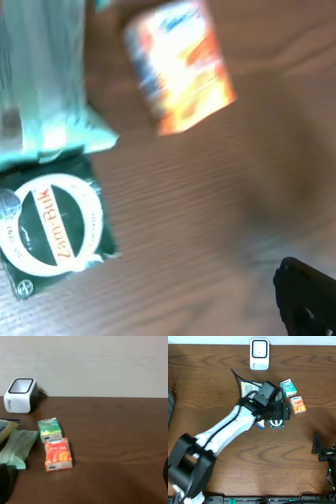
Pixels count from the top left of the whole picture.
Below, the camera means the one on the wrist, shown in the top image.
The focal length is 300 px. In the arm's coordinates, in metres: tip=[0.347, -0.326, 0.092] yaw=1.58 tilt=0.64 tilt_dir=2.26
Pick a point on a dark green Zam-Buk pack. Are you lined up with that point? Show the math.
Dark green Zam-Buk pack: at (54, 229)
Where the gripper would land if it went straight down: (54, 221)
Error right in the image ≈ 0.000 m
Error up in the image ≈ -0.004 m
Image right, in the arm's axes = (cos(yaw), sin(yaw)) = (cos(1.58), sin(1.58)) = (-0.009, 1.000)
Image up, in the arm's axes = (-sin(yaw), cos(yaw)) = (-1.000, -0.009)
Move = error right × image right + error up × image up = 0.000 × (-0.009, 1.000) + (-0.004) × (-1.000, -0.009) = (0.004, 0.000) m
Target = tip + move = (0.347, -0.326) + (0.004, 0.000) = (0.351, -0.326) m
Length of the move = √(0.004² + 0.000²) = 0.004 m
Lined up (within 0.02 m)? 0.004 < 0.02, so yes
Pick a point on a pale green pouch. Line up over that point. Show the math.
Pale green pouch: at (27, 84)
Where the gripper would land if it went straight down: (54, 221)
Error right in the image ≈ -0.015 m
Error up in the image ≈ 0.069 m
Image right, in the arm's axes = (cos(yaw), sin(yaw)) = (cos(1.58), sin(1.58)) = (-0.009, 1.000)
Image up, in the arm's axes = (-sin(yaw), cos(yaw)) = (-1.000, -0.009)
Move = error right × image right + error up × image up = -0.015 × (-0.009, 1.000) + 0.069 × (-1.000, -0.009) = (-0.069, -0.016) m
Target = tip + move = (0.347, -0.326) + (-0.069, -0.016) = (0.278, -0.342) m
Length of the move = √((-0.069)² + (-0.016)²) = 0.071 m
Lined up to begin with (within 0.02 m)? 0.071 ≥ 0.02, so no
